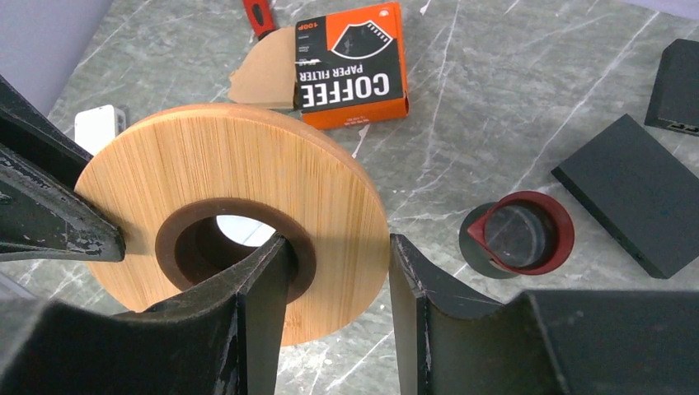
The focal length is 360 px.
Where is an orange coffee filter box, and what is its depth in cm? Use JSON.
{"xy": [350, 57], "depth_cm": 44.3}
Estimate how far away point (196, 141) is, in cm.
11.1
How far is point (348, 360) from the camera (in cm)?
43.5
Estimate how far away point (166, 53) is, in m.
0.564
